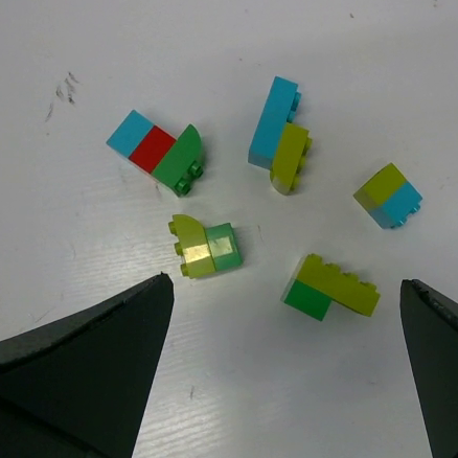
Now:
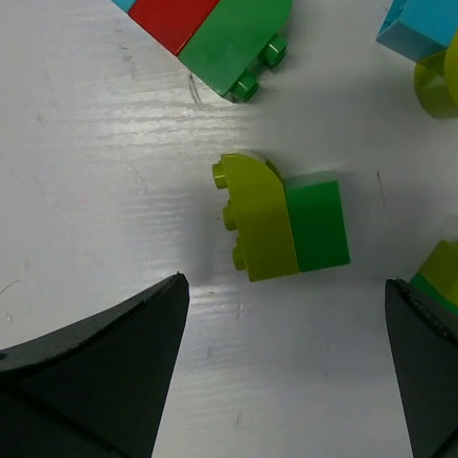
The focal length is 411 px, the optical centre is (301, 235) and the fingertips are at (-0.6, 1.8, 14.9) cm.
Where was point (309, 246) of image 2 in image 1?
[219, 258]
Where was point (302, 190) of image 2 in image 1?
[213, 229]
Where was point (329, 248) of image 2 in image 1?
[230, 258]
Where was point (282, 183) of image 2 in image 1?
[203, 228]
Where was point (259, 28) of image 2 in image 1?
[187, 158]
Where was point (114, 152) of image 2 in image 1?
[116, 229]
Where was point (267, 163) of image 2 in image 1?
[195, 219]
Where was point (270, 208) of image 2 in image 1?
[198, 241]
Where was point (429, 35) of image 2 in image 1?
[264, 154]
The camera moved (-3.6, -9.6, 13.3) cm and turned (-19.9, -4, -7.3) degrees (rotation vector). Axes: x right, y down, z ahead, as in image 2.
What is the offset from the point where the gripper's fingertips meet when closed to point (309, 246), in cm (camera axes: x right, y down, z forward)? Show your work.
Same point in image 1: (219, 258)
Lens distortion: small
Corrected for the turn = (219, 258) rotated by (19.9, 4, 7.3) degrees = (253, 103)
Parallax in y = 103 - 246 = -143 px
Pixels from centre = 103 - 235 = -132 px
Depth = (focal length * move down - pixels from centre * move ahead) / parallax = (411 * (-9.6) - (-132) * 13.3) / (-143) = (-3945.6 - (-1755.6)) / (-143) = -2190 / (-143) = 15.3 cm
Right of the camera = (x - centre x) * depth / focal length = (309 - 301) * 15.3 / 411 = 0.3 cm
Down from the camera = (y - centre y) * depth / focal length = (246 - 235) * 15.3 / 411 = 0.4 cm
Offset = (right, down, depth) - fingertips = (0.3, 0.4, 15.3) - (-0.6, 1.8, 14.9) = (0.9, -1.4, 0.4) cm
Between the fingers? maybe
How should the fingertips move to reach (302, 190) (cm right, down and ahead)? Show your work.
Same point in image 1: (213, 229)
Lens distortion: small
Corrected for the turn = (213, 229) rotated by (19.9, 4, 7.3) degrees = (249, 70)
Parallax in y = 70 - 190 = -120 px
Pixels from centre = 70 - 235 = -165 px
Depth = (focal length * move down - pixels from centre * move ahead) / parallax = (411 * (-9.6) - (-165) * 13.3) / (-120) = (-3945.6 - (-2194.5)) / (-120) = -1751.1 / (-120) = 14.6 cm
Right of the camera = (x - centre x) * depth / focal length = (302 - 301) * 14.6 / 411 = 0.0 cm
Down from the camera = (y - centre y) * depth / focal length = (190 - 235) * 14.6 / 411 = -1.6 cm
Offset = (right, down, depth) - fingertips = (0.0, -1.6, 14.6) - (-0.6, 1.8, 14.9) = (0.6, -3.4, -0.3) cm
Between the fingers? no
